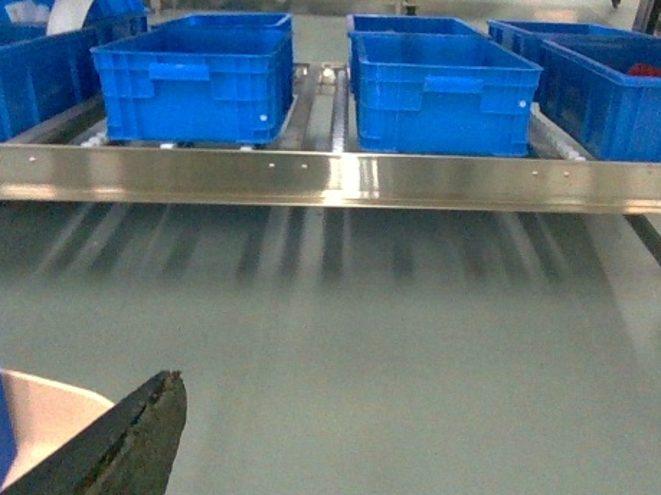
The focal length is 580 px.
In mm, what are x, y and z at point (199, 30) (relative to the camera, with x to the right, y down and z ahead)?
(-315, -525, 1414)

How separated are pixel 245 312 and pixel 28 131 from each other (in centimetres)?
52.8

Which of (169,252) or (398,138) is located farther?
(169,252)

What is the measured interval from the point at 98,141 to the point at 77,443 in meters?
1.14

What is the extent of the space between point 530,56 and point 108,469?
1538 millimetres

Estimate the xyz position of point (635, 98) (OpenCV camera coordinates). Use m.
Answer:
(0.528, -0.259, 0.965)

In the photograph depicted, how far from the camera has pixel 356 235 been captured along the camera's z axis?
1.44m

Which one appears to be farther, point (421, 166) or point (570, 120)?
point (570, 120)

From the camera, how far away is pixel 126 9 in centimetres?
162.7

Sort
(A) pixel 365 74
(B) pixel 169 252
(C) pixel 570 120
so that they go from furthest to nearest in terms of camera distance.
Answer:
(B) pixel 169 252, (C) pixel 570 120, (A) pixel 365 74

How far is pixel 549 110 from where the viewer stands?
1.33m

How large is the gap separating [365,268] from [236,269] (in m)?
0.29

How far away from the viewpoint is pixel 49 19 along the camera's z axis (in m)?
1.35

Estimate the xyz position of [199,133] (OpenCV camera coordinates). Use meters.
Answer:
(-0.245, -0.216, 1.103)

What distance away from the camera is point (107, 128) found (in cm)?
111.4

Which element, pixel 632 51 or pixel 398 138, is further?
pixel 632 51

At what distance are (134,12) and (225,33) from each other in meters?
0.37

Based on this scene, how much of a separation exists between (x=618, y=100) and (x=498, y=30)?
2.483ft

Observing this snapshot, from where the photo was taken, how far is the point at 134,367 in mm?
1083

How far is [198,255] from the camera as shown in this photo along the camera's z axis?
1381mm

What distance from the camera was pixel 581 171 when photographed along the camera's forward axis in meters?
1.00

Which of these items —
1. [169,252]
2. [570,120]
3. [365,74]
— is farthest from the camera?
[169,252]

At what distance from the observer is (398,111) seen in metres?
1.04
